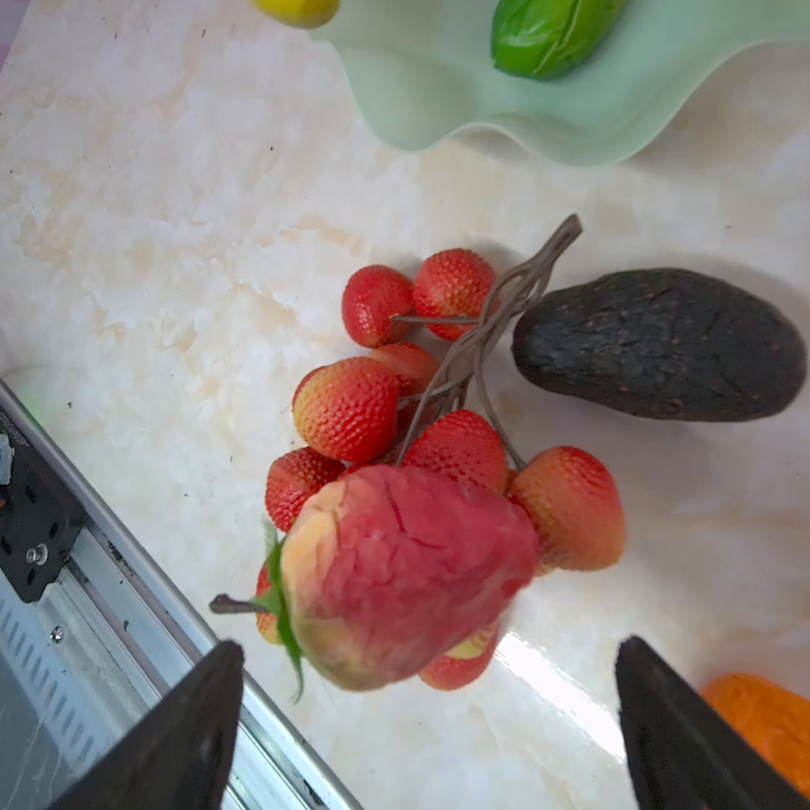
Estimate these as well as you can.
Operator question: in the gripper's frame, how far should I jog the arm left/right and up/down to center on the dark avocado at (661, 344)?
right: 7.7 cm, then up: 3.8 cm
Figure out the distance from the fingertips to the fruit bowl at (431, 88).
21.1 cm
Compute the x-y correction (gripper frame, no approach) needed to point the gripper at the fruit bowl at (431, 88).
right: 0.6 cm, then up: 11.4 cm
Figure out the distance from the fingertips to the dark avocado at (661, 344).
11.4 cm
